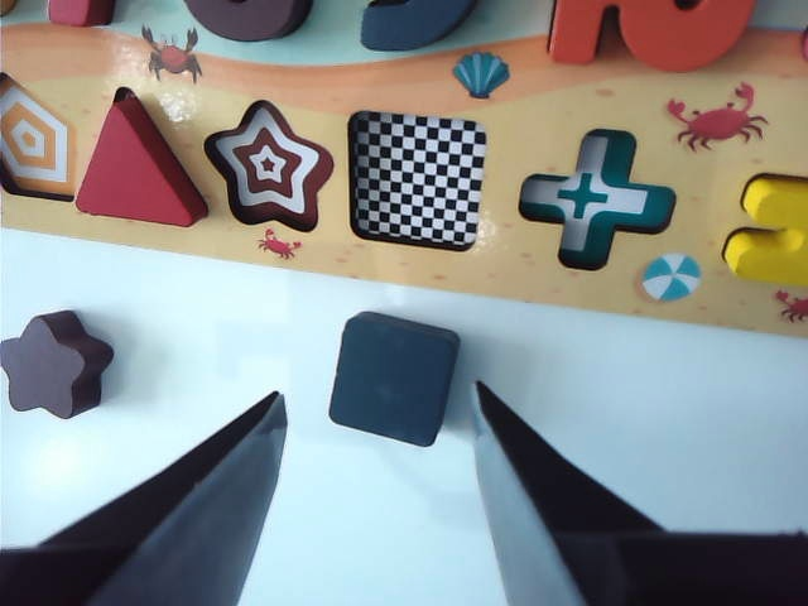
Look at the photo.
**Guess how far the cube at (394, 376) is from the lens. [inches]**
6.2 in.

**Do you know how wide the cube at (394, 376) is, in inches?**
1.3 in.

